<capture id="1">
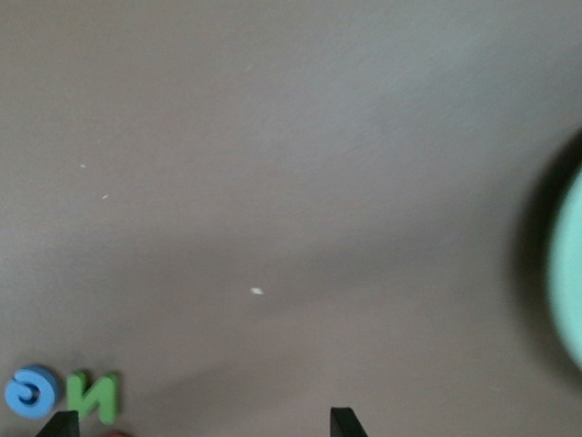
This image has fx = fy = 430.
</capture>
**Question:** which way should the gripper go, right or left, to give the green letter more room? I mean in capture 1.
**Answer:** right

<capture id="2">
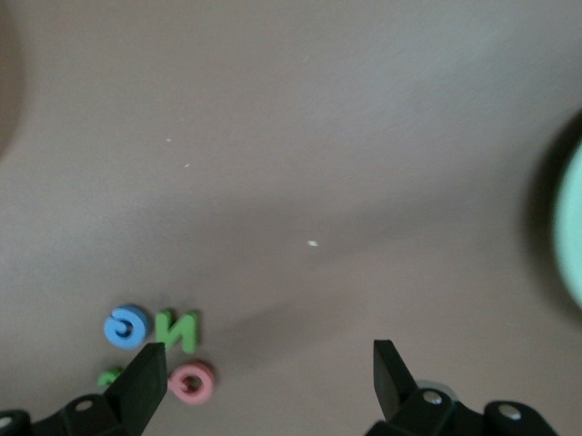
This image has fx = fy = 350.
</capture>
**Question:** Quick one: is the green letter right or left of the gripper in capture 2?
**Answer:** left

